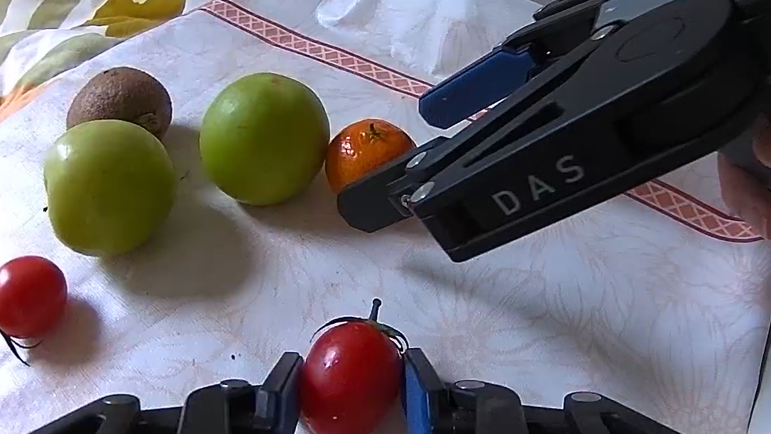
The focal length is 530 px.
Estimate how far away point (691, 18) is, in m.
0.085
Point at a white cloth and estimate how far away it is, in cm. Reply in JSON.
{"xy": [539, 320], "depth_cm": 17.7}
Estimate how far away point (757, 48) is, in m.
0.079
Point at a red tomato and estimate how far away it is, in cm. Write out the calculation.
Pixel: (351, 381)
Endpoints: (320, 328), (381, 420)
Size in the image = sqrt((381 - 320)^2 + (420 - 328)^2) = 110 px
True size ≈ 3.0 cm
Depth = focal length * true size / size in the image = 530 * 3.0 / 110 = 14.5 cm
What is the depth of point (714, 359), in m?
0.160
